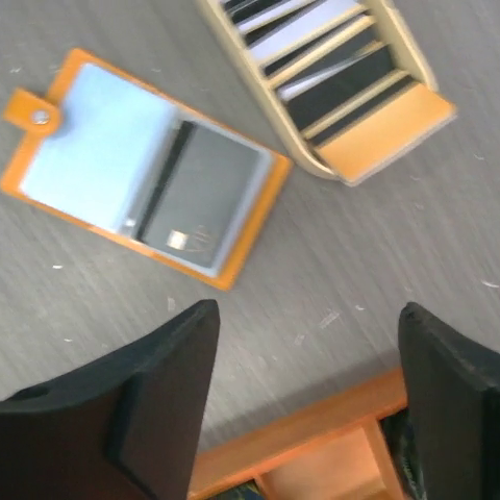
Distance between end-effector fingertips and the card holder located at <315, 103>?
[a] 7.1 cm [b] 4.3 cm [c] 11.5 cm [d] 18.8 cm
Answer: [d]
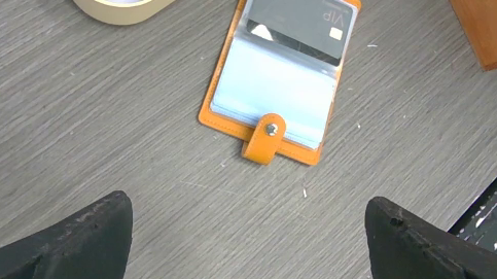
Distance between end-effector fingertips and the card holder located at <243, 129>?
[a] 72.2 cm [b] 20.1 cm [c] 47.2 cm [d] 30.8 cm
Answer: [b]
